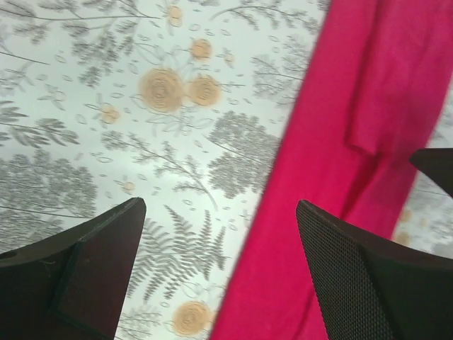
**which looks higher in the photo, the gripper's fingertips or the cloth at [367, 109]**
The cloth at [367, 109]

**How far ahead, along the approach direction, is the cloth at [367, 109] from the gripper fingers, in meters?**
About 0.195 meters

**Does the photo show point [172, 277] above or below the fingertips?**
Below

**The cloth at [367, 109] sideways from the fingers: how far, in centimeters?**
18.0 centimeters right

